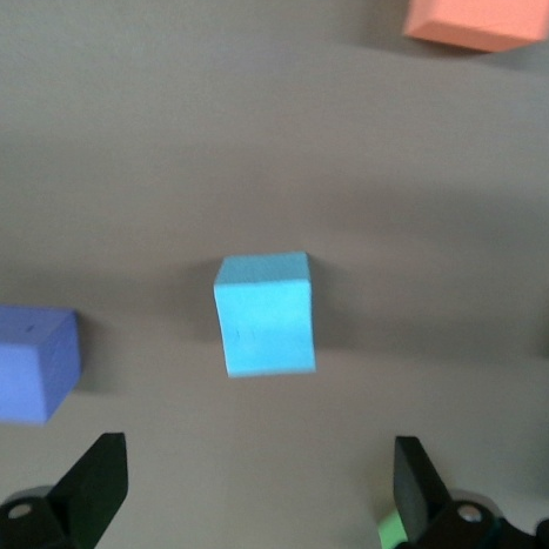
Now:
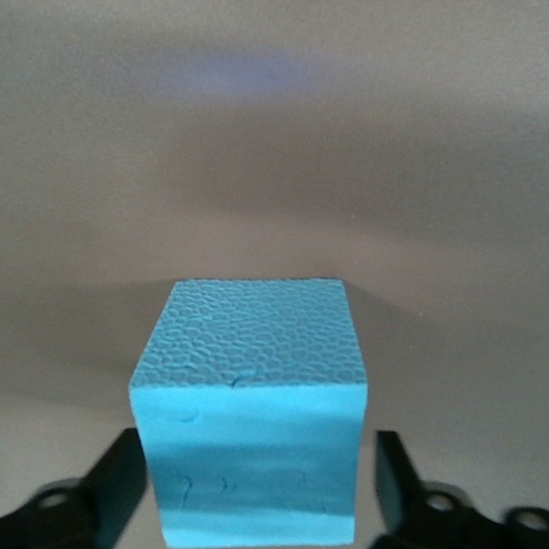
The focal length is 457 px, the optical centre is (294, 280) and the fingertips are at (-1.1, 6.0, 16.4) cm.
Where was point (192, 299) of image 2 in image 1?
[233, 261]
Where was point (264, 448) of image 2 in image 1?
[270, 314]
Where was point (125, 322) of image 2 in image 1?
[199, 279]
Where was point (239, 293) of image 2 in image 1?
[255, 258]
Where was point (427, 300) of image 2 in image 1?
[350, 261]
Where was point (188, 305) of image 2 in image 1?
[232, 263]
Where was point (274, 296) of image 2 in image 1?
[272, 259]
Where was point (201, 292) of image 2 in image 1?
[237, 259]
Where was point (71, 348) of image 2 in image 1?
[171, 295]
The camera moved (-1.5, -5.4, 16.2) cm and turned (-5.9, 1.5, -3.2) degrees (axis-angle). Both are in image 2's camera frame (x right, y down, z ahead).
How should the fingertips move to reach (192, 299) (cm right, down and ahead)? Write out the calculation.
Match in image 1: (233, 261)
Lens distortion: small
Without the rotation = (233, 261) rotated by (5.9, -1.5, 3.2) degrees = (223, 210)
Parallax in y = 210 - 299 = -89 px
Pixels from centre = 210 - 280 = -70 px
Depth = (focal length * move down - pixels from centre * move ahead) / parallax = (457 * (-5.4) - (-70) * 16.2) / (-89) = (-2467.8 - (-1134)) / (-89) = -1333.8 / (-89) = 15.0 cm
Right of the camera = (x - centre x) * depth / focal length = (192 - 294) * 15.0 / 457 = -3.3 cm
Down from the camera = (y - centre y) * depth / focal length = (299 - 280) * 15.0 / 457 = 0.6 cm
Offset = (right, down, depth) - fingertips = (-3.3, 0.6, 15.0) - (-1.1, 6.0, 16.4) = (-2.2, -5.4, -1.4) cm
Between the fingers? no
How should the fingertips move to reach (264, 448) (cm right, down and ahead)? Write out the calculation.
Match in image 1: (270, 314)
Lens distortion: small
Without the rotation = (270, 314) rotated by (5.9, -1.5, 3.2) degrees = (257, 265)
Parallax in y = 265 - 448 = -183 px
Pixels from centre = 265 - 280 = -15 px
Depth = (focal length * move down - pixels from centre * move ahead) / parallax = (457 * (-5.4) - (-15) * 16.2) / (-183) = (-2467.8 - (-243)) / (-183) = -2224.8 / (-183) = 12.2 cm
Right of the camera = (x - centre x) * depth / focal length = (264 - 294) * 12.2 / 457 = -0.8 cm
Down from the camera = (y - centre y) * depth / focal length = (448 - 280) * 12.2 / 457 = 4.5 cm
Offset = (right, down, depth) - fingertips = (-0.8, 4.5, 12.2) - (-1.1, 6.0, 16.4) = (0.3, -1.5, -4.2) cm
Between the fingers? no
